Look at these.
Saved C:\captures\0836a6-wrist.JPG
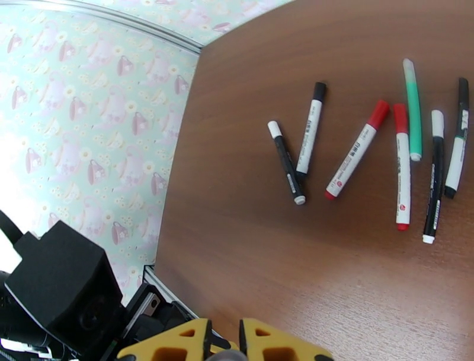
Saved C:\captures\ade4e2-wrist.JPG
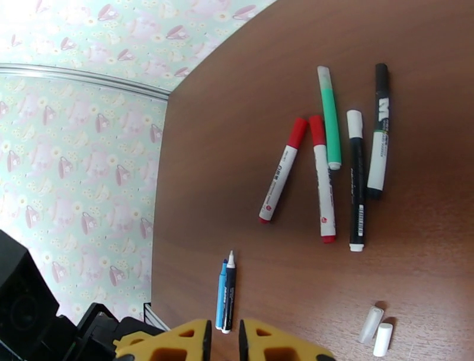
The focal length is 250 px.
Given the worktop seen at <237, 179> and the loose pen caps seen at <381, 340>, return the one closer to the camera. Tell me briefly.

The loose pen caps is closest.

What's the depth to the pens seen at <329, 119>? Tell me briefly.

Approximately 25.4 centimetres.

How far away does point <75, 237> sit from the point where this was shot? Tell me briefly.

I'd estimate 64.0 centimetres.

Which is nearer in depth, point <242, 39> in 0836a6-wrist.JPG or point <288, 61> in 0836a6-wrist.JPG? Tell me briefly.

Should be point <288, 61> in 0836a6-wrist.JPG.

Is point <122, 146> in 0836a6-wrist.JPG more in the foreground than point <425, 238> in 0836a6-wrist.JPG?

No.

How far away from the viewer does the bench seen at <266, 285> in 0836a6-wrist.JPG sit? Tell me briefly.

I'd estimate 36.5 centimetres.

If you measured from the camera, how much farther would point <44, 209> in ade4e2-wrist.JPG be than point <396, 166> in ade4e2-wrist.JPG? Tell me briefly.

The gap is 38.7 centimetres.

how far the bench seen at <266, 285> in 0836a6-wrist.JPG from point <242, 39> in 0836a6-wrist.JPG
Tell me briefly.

They're about 53.7 centimetres apart.

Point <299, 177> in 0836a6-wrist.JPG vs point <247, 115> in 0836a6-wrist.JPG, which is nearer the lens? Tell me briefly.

Point <299, 177> in 0836a6-wrist.JPG is closer.

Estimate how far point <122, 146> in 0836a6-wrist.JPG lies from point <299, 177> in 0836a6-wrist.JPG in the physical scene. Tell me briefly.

It comes to 51.3 centimetres.

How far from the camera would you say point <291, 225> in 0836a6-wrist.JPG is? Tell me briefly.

About 34.8 centimetres from the camera.

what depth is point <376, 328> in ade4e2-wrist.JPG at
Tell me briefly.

Around 18.4 centimetres.

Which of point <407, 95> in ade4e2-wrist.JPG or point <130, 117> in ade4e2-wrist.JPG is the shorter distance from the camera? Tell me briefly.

Point <407, 95> in ade4e2-wrist.JPG is closer to the camera.

